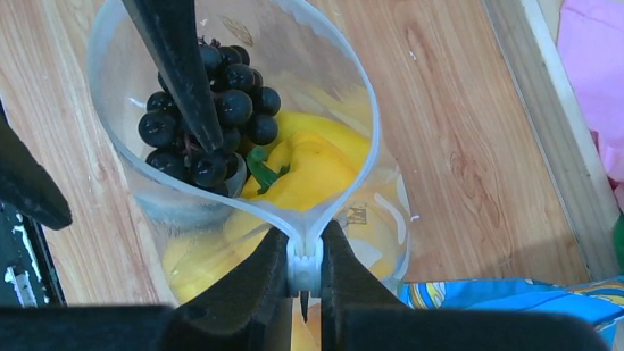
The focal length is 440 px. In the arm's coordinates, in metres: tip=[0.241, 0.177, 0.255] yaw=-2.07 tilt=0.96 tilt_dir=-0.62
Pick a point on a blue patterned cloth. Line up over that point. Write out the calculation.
Blue patterned cloth: at (593, 300)
Going straight down, the gripper lands at: (273, 218)
Offset right in the image ≈ 0.242 m
Offset up in the image ≈ -0.062 m
Image right, in the arm's axes = (cos(yaw), sin(yaw)) = (cos(-2.07), sin(-2.07)) = (-0.479, -0.878)
Image up, in the arm's axes = (-sin(yaw), cos(yaw)) = (0.878, -0.479)
Move = offset right × image right + offset up × image up = 0.242 × (-0.479, -0.878) + (-0.062) × (0.878, -0.479) = (-0.170, -0.183) m
Target = tip + move = (0.241, 0.177) + (-0.170, -0.183) = (0.071, -0.006) m
Distance to move = √((-0.170)² + (-0.183)²) = 0.250 m
Lined up before moving (within 0.02 m)? 0.250 ≥ 0.02, so no
